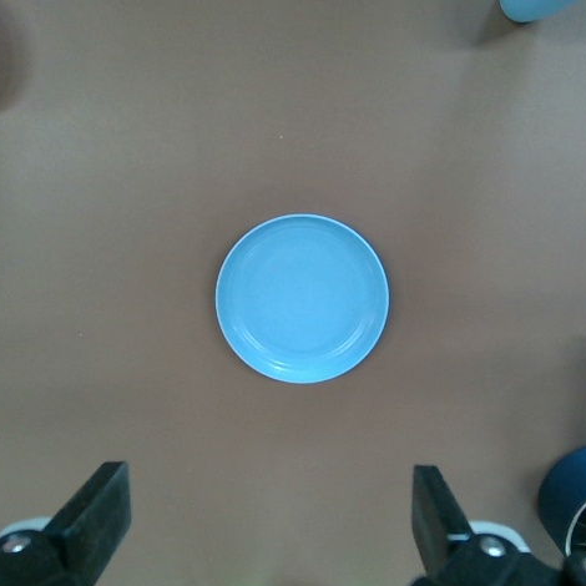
For the fingers to line up with the blue plate at (302,299), the hand should shift 0.3in to the right.
The along-axis distance from the fingertips to the blue plate at (302,299) works out to 16.5in.
In the tool frame, the up-or-down offset from the tool line to the blue plate at (302,299) is 0.5in up.
